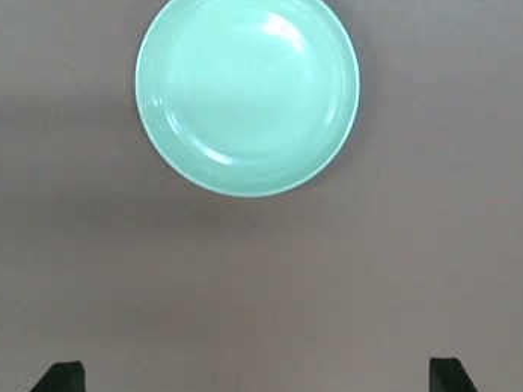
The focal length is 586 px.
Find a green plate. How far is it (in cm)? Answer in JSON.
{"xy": [248, 85], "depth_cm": 53.4}
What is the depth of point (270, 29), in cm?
52.3
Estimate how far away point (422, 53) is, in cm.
52.9
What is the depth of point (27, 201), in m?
0.566
